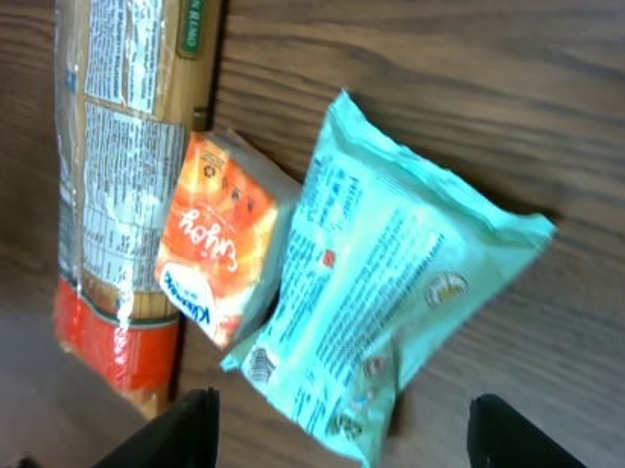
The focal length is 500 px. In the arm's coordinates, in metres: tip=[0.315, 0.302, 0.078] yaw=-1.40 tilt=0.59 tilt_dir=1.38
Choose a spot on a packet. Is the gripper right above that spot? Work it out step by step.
Packet: pixel (405, 251)
Going straight down, the gripper lands at: (468, 304)
Gap right in the picture ≈ -0.017 m
Gap up in the picture ≈ 0.017 m
Picture right, in the arm's axes = (cos(yaw), sin(yaw)) = (cos(-1.40), sin(-1.40)) = (0.170, -0.985)
Picture up, in the arm's axes = (-sin(yaw), cos(yaw)) = (0.985, 0.170)
Move = gap right * picture right + gap up * picture up = -0.017 * (0.170, -0.985) + 0.017 * (0.985, 0.170) = (0.014, 0.020) m
Target = tip + move = (0.315, 0.302) + (0.014, 0.020) = (0.329, 0.322) m
Length of the move = sqrt(0.014^2 + 0.020^2) = 0.024 m
Lined up (within 0.02 m)? 0.024 >= 0.02, so no
